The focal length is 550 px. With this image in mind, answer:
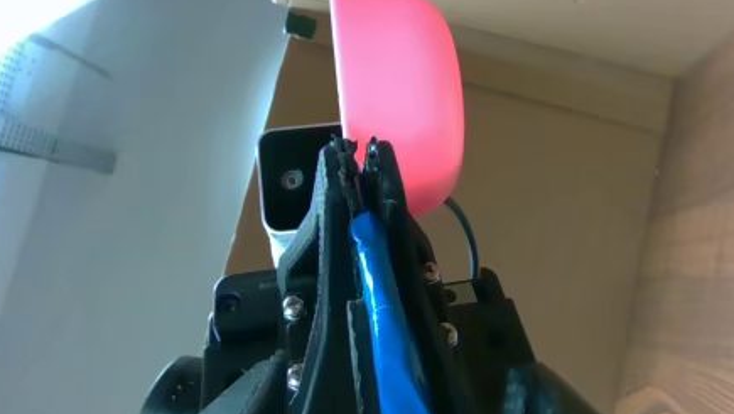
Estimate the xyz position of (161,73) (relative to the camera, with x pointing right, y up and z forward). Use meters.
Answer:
(-0.961, 0.629, 2.609)

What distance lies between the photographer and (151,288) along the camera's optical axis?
256.9 cm

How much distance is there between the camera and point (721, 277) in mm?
678

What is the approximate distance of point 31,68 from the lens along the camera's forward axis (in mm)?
2352

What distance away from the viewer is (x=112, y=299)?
258.0 centimetres

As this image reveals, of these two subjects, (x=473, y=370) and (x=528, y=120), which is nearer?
(x=473, y=370)

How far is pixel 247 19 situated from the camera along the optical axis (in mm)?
2588

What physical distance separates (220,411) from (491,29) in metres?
1.013

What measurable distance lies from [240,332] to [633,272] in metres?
0.929

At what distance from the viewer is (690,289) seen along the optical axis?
0.750m

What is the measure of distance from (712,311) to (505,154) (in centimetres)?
42.7

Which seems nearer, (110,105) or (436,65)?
(436,65)

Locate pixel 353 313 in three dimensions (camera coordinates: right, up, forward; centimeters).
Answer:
(-0.3, -2.2, 11.5)

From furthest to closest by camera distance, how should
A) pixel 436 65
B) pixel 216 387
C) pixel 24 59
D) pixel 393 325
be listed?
pixel 24 59 → pixel 216 387 → pixel 436 65 → pixel 393 325

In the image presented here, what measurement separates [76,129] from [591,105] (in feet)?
7.954

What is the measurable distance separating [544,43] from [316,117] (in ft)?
1.477

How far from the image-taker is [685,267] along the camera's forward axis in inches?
30.73

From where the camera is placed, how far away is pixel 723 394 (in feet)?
2.042

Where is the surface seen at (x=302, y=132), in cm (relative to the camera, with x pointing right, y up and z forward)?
(-2.4, 2.9, 21.4)

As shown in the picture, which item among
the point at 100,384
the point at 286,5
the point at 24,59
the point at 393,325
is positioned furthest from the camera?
the point at 100,384

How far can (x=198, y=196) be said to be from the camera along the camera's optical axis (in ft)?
8.435

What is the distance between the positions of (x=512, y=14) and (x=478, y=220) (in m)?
0.366

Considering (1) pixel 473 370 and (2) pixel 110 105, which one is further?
(2) pixel 110 105
